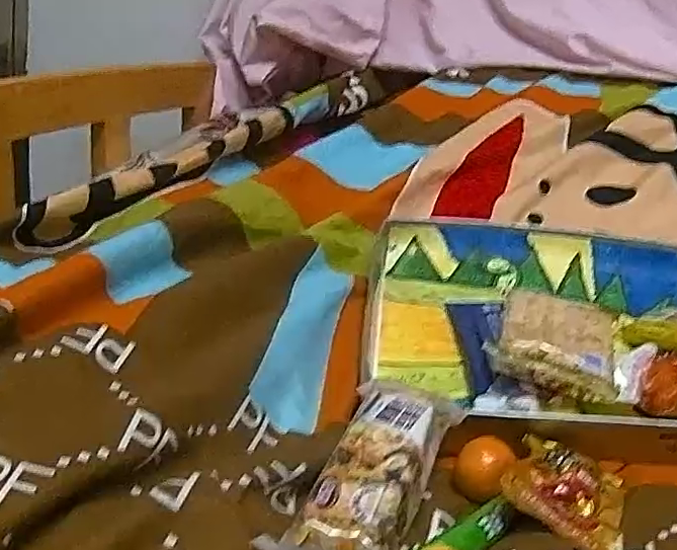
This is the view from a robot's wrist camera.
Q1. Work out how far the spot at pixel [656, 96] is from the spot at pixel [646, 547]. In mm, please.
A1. 579

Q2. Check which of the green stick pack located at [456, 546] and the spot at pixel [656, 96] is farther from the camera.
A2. spot at pixel [656, 96]

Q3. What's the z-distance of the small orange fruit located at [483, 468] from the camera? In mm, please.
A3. 359

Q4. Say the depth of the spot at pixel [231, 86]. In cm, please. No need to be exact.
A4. 95

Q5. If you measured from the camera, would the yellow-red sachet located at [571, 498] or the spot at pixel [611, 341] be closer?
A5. yellow-red sachet located at [571, 498]

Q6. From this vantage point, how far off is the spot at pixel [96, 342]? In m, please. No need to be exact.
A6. 0.36

